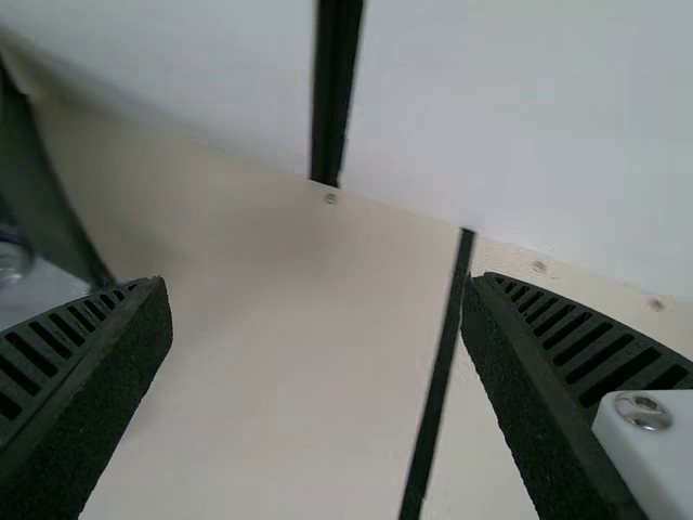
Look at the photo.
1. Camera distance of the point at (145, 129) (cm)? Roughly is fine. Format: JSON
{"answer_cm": 54}
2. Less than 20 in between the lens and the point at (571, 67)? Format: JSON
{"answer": true}
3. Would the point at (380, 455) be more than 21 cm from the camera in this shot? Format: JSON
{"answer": true}
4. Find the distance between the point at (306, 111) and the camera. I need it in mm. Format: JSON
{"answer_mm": 437}
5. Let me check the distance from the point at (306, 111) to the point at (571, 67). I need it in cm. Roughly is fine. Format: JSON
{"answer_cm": 24}
